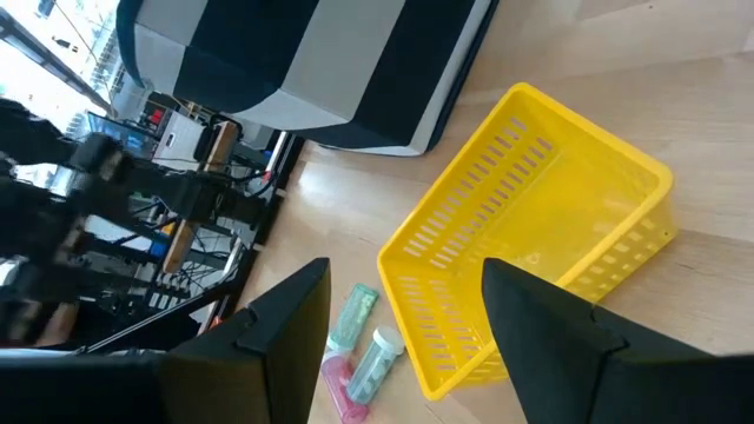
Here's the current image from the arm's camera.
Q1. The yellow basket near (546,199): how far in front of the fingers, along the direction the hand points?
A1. The yellow basket near (546,199) is 139 mm ahead.

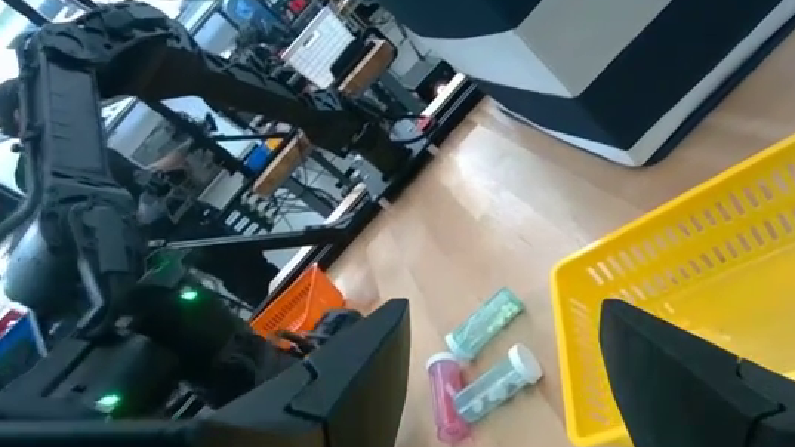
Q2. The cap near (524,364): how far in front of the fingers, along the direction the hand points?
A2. The cap near (524,364) is 167 mm ahead.

